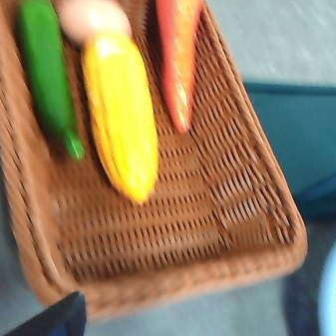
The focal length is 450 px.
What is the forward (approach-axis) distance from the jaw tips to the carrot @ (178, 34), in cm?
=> Looks like 30.7 cm.
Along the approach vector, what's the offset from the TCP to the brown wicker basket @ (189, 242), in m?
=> 0.211 m along the approach axis.
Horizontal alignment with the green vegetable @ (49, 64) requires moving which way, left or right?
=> left
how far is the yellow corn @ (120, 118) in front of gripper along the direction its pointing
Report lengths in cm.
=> That'd be 21.4 cm.
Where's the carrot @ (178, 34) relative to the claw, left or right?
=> Left, judging by the image.
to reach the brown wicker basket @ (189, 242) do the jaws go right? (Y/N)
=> N
